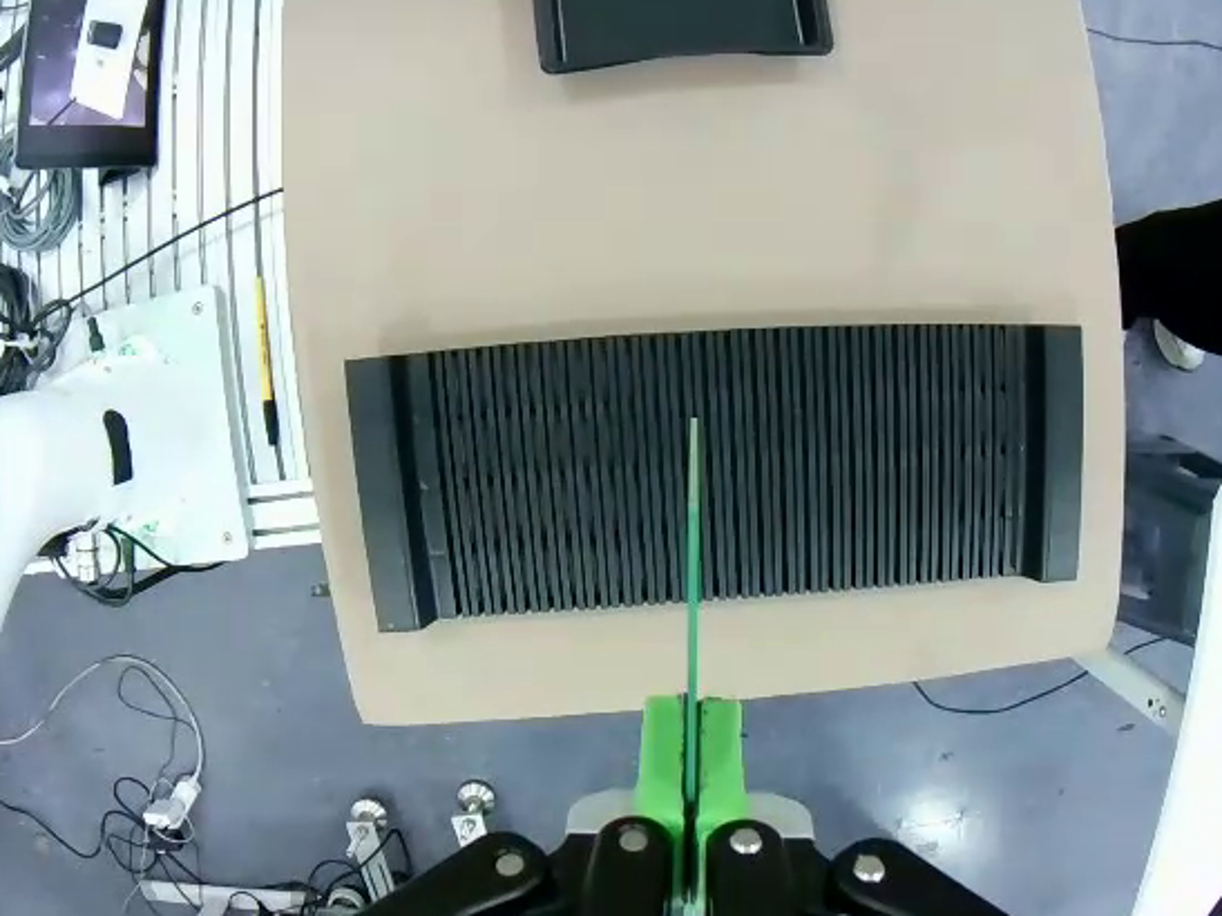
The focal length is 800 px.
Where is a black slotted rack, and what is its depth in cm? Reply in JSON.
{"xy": [523, 474], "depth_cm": 50.9}
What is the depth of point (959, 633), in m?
0.57
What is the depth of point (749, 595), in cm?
53.6
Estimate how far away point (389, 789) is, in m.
1.56
